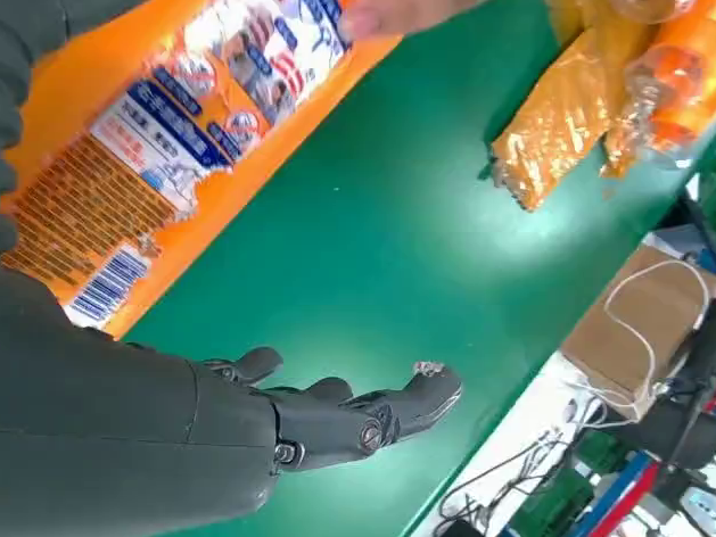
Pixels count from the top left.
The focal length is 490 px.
The spot at pixel (660, 283) vs the spot at pixel (294, 357): is the first one nearer the camera? Yes or no? Answer: No.
From this vantage point, how far off is the spot at pixel (676, 221)? Roughly is fine. Answer: Seen from the camera, the spot at pixel (676, 221) lies at a depth of 755 mm.
Distance from the spot at pixel (653, 261) to the spot at pixel (668, 323)? Roughly is fine. Answer: The distance separating the spot at pixel (668, 323) and the spot at pixel (653, 261) is roughly 93 mm.
From this vantage point, how far off is the spot at pixel (668, 323)? Roughly is fine. Answer: From the lens, the spot at pixel (668, 323) is about 683 mm away.
Who's farther from the camera here, the spot at pixel (689, 69) or the spot at pixel (312, 165)? Answer: Ranking the spot at pixel (689, 69) and the spot at pixel (312, 165) by depth, the farther comes out as the spot at pixel (689, 69).
Guess how far the spot at pixel (653, 261) is from the lens. Roughly is fine. Answer: From where the picture was taken, the spot at pixel (653, 261) is about 717 mm away.
